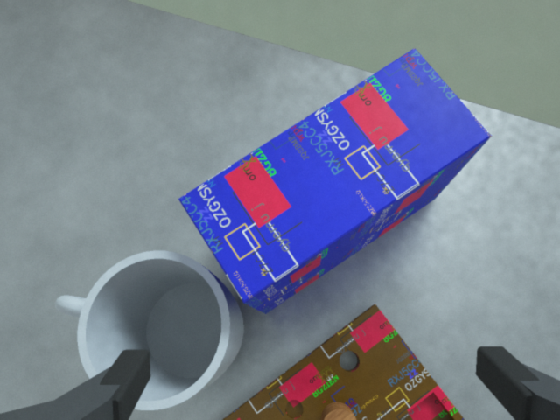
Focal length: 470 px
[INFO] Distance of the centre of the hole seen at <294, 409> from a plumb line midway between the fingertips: 0.04 metres
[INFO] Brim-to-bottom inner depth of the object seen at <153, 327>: 0.08 metres
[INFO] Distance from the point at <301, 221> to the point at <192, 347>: 0.14 metres
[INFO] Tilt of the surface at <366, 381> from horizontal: 0°
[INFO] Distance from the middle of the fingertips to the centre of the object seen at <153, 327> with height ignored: 0.08 metres
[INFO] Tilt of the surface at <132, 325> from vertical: 5°
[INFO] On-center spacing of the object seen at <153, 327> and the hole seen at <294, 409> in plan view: 0.09 metres
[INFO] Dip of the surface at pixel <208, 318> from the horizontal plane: 0°
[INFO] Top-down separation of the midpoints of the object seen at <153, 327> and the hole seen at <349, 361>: 0.11 metres
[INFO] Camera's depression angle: 74°
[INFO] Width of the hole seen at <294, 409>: 0.01 metres
